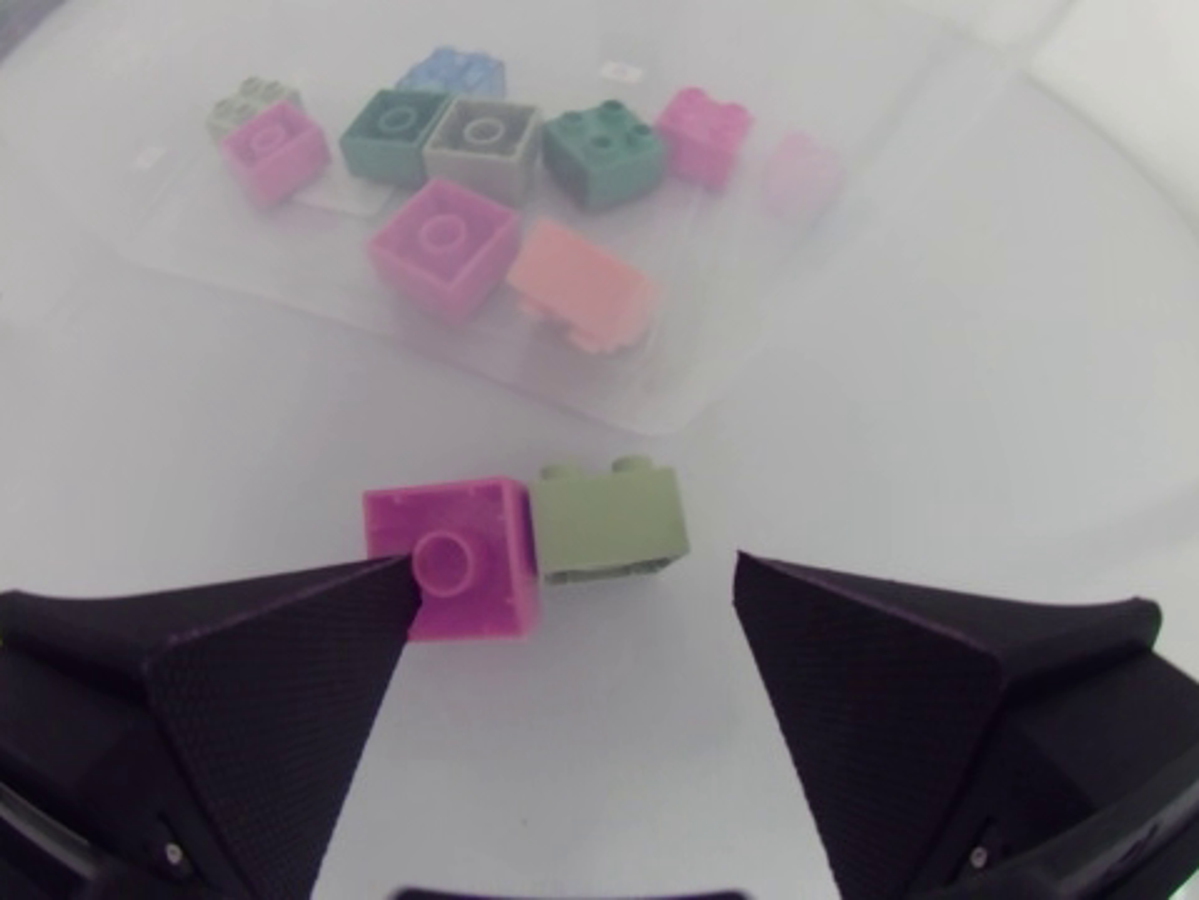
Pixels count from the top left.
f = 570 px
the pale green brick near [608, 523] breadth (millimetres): 18
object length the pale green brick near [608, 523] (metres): 0.027
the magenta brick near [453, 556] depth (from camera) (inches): 4.1
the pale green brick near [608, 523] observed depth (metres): 0.099
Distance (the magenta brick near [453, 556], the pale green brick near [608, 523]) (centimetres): 3.0
